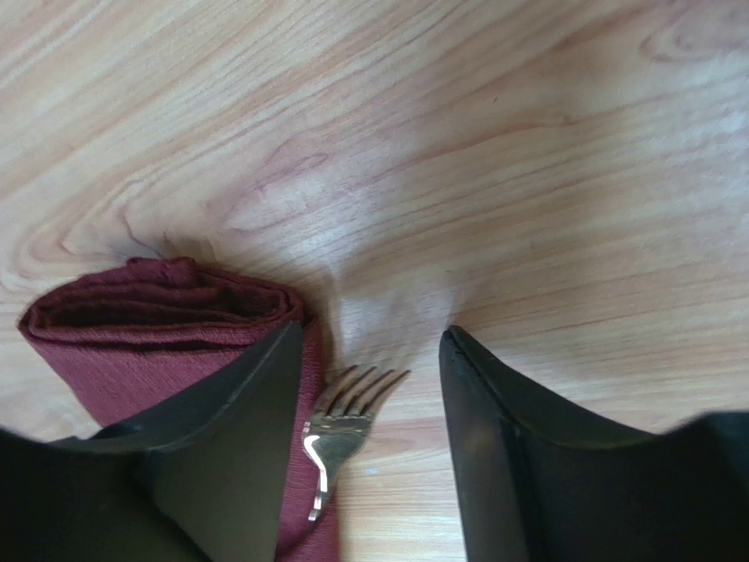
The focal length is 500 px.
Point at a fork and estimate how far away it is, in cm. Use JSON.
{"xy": [352, 399], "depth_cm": 17.2}
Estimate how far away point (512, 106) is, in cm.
11.7
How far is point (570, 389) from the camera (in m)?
0.145
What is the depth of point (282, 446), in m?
0.118
